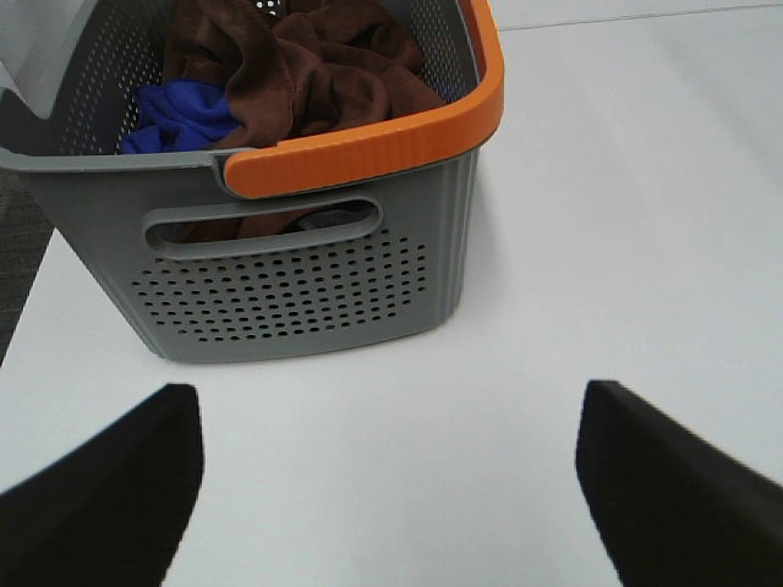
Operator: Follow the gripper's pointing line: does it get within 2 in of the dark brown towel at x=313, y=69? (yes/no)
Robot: no
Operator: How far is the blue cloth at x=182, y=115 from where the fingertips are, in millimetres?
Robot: 407 mm
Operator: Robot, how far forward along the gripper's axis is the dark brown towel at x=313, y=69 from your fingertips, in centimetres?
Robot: 35.3 cm
